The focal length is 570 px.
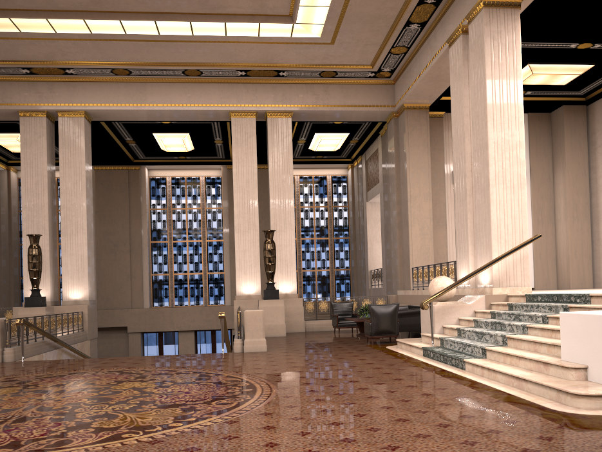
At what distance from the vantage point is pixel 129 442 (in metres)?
4.22

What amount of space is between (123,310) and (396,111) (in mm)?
12655

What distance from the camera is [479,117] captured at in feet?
35.7

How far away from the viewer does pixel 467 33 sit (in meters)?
11.8

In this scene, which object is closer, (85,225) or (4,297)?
(85,225)

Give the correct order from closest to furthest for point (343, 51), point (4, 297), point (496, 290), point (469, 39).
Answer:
1. point (496, 290)
2. point (469, 39)
3. point (343, 51)
4. point (4, 297)

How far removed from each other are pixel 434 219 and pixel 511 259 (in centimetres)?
668

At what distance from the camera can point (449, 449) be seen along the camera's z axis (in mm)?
3735

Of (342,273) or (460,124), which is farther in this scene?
(342,273)

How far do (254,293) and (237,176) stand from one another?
3.38m

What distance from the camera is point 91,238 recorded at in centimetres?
1623

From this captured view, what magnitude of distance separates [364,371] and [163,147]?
14.8 m

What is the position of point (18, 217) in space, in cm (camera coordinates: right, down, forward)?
(-1125, -33, 2280)

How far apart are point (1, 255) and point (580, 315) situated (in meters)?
21.0

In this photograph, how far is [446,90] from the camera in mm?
15444

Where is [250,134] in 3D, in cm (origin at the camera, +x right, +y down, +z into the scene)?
(-146, -261, 1664)

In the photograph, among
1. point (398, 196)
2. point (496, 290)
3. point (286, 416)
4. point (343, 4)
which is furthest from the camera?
point (398, 196)

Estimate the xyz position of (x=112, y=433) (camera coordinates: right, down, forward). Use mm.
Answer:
(-1562, 1707, 4555)

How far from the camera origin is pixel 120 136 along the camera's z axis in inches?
760

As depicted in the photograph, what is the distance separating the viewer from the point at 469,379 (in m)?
6.66

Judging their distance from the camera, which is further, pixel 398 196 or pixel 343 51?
pixel 398 196

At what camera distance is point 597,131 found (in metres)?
16.6

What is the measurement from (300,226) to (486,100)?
13.9 metres
